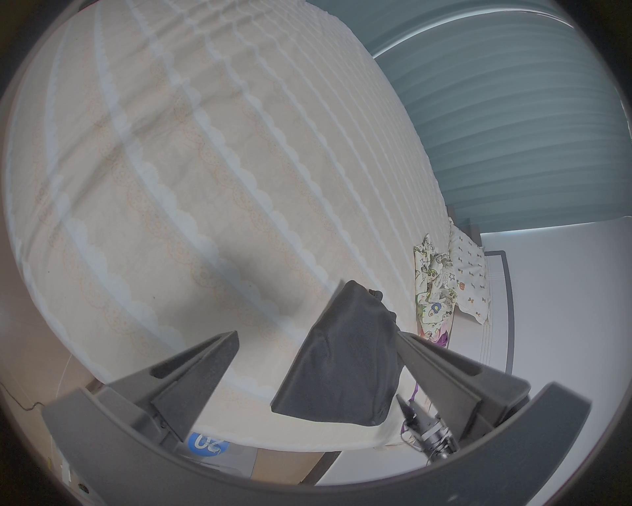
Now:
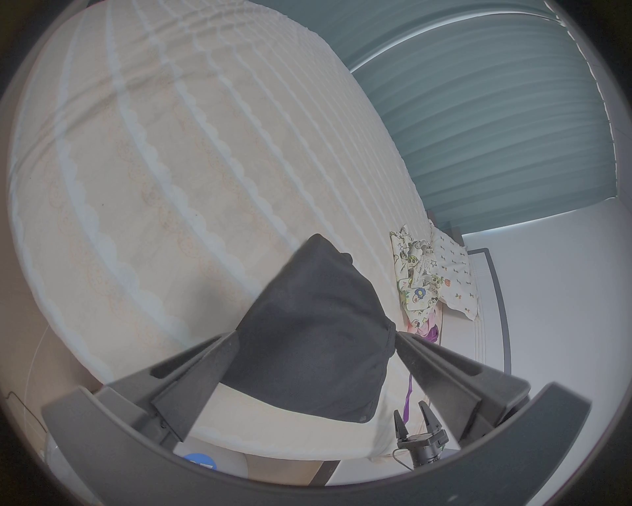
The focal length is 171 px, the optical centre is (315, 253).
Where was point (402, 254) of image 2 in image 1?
[423, 268]
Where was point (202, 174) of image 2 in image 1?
[248, 239]
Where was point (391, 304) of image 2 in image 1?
[408, 318]
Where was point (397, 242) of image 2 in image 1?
[420, 258]
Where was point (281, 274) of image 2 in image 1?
[324, 322]
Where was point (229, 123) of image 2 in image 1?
[265, 164]
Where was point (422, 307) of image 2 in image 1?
[436, 320]
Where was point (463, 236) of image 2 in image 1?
[481, 235]
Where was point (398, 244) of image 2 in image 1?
[420, 260]
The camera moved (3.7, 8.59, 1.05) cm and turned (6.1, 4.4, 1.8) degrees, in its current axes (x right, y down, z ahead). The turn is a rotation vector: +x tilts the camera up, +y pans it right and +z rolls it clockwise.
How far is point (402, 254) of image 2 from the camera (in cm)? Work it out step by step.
Match in image 1: (423, 268)
Lens distortion: too large to triangulate
Estimated depth ≈ 47.8 cm
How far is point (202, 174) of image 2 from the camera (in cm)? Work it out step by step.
Match in image 1: (248, 239)
Lens distortion: too large to triangulate
Estimated depth ≈ 14.6 cm
